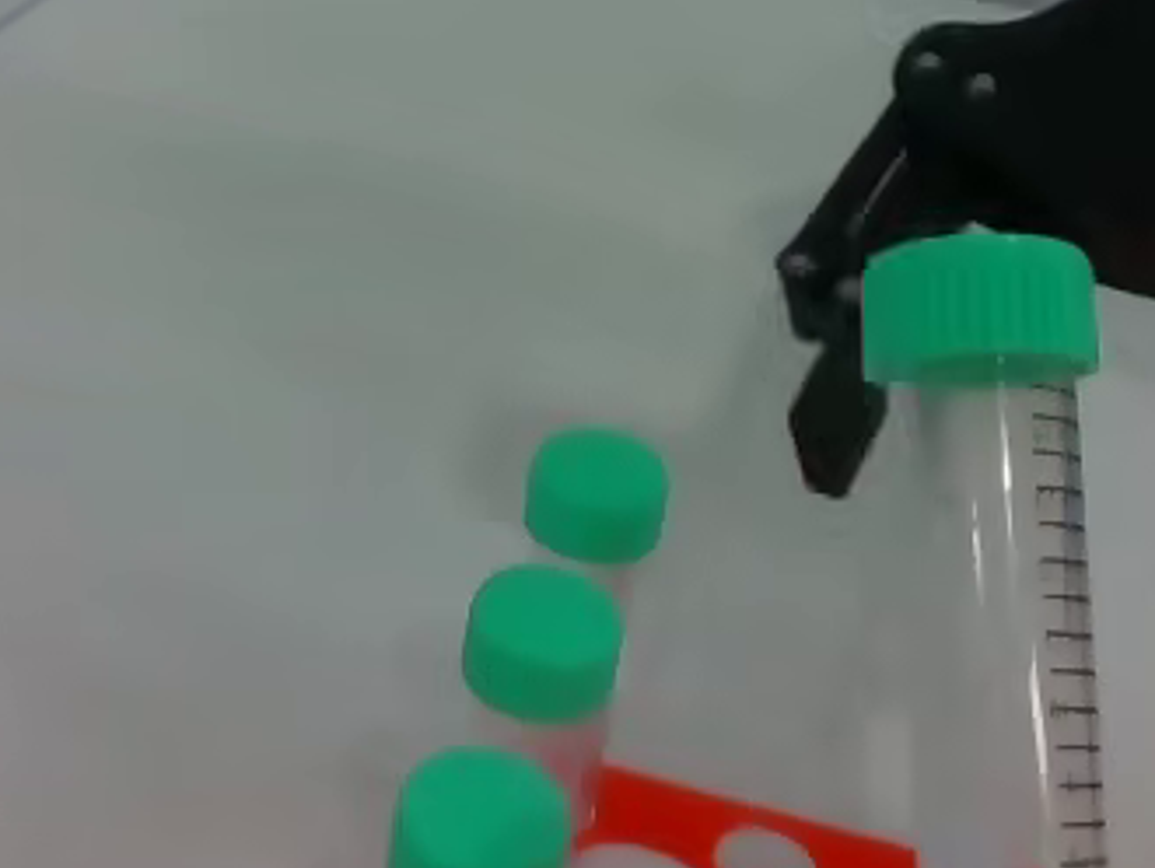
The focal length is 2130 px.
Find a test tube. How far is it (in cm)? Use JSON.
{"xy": [540, 659], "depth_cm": 27.8}
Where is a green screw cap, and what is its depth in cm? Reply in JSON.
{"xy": [477, 845], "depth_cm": 24.7}
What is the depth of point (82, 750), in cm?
41.4
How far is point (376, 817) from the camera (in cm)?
40.9
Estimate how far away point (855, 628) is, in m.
0.480
